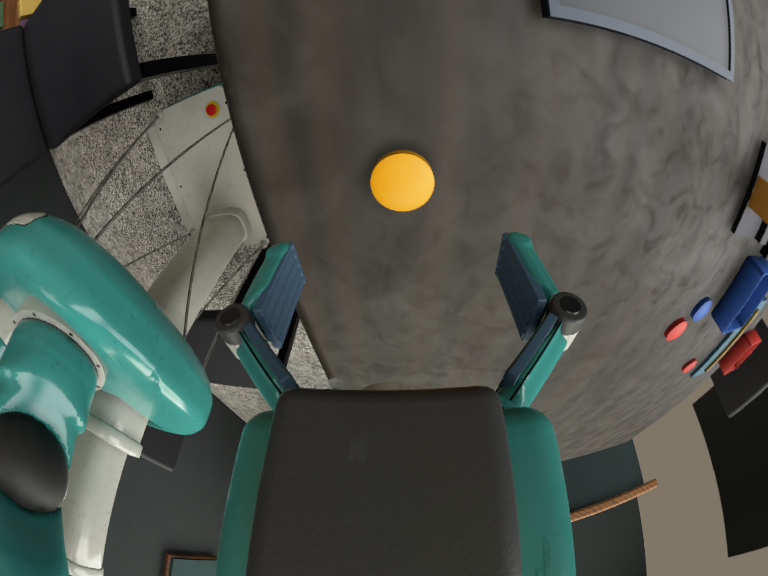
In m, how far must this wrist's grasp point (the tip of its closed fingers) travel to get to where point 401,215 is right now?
0.072

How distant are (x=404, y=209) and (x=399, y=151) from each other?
3.9cm

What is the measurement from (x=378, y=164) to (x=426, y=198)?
0.038m

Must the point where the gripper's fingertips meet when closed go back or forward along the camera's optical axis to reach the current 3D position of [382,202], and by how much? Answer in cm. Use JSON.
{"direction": "forward", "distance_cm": 4.7}

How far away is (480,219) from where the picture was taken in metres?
0.197

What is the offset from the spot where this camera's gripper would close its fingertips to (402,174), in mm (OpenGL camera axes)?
(4, 53, -31)

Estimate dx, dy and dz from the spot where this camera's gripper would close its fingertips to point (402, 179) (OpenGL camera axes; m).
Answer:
(0.004, 0.051, -0.033)

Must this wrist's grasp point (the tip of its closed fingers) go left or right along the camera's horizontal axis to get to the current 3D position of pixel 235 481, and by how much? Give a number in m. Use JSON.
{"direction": "left", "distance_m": 0.037}

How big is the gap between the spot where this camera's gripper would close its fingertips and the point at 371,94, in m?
0.098

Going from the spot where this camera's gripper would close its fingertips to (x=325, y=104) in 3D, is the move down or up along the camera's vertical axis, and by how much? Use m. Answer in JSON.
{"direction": "up", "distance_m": 0.093}

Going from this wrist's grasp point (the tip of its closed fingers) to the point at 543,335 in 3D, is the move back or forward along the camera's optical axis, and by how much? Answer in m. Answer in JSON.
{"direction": "back", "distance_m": 0.055}

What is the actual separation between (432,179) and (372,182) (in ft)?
0.123

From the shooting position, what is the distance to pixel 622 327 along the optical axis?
0.914ft

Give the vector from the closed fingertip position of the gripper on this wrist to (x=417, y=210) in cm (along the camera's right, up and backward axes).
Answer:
(1.6, 3.8, -5.9)

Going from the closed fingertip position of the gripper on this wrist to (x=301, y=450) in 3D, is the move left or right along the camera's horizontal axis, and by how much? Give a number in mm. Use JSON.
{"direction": "left", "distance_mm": 17}

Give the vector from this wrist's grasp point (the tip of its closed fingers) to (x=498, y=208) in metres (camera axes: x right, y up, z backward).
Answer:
(0.074, 0.041, -0.054)

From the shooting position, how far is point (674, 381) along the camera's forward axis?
426mm

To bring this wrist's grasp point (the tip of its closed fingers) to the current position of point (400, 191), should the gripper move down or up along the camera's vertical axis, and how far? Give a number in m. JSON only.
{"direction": "up", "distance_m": 0.045}

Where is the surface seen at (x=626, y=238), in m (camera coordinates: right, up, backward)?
(0.217, 0.044, -0.194)

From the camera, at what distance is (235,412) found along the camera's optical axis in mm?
2625
